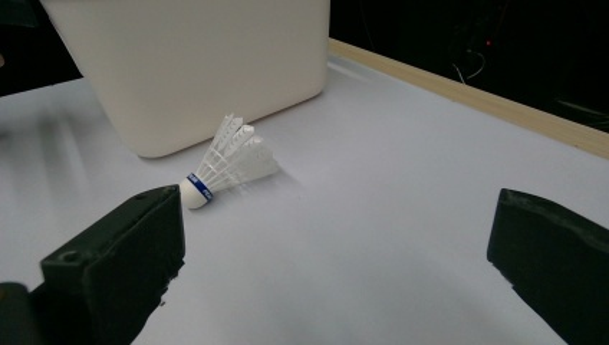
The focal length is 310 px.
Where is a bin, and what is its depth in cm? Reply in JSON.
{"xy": [194, 65], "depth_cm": 26.9}
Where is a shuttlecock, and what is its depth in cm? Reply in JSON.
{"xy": [226, 167], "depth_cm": 25.0}
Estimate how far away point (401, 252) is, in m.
0.216
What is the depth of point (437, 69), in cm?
131.9
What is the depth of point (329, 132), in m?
0.332
